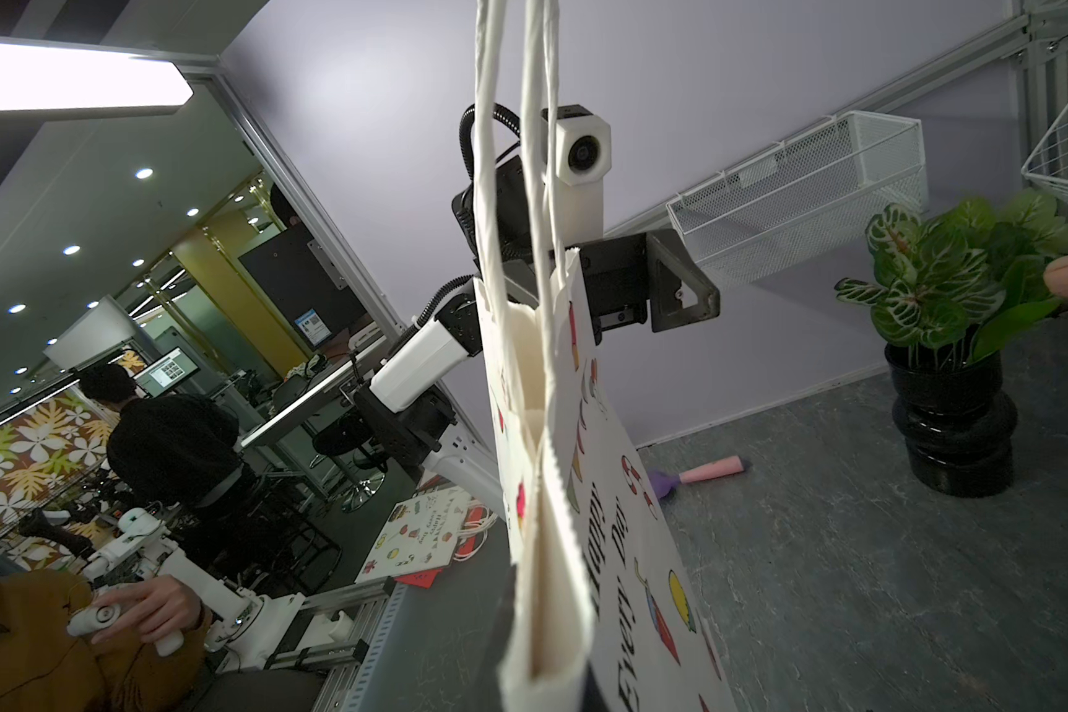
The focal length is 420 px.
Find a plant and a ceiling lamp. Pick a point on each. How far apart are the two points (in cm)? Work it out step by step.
Plant: pixel (955, 293), depth ≈ 38.6 cm
Ceiling lamp: pixel (39, 77), depth ≈ 45.2 cm
Gap across the image ≈ 95.8 cm
Depth gap = 45.2 - 38.6 = 6.6 cm
Total distance = √(gap across the image² + depth gap²) = √(95.8² + 6.6²) = 96.0 cm
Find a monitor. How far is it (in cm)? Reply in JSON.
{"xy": [163, 368], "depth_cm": 284.8}
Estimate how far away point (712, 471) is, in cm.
69.1
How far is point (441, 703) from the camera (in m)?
0.631
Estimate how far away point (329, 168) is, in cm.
74.3
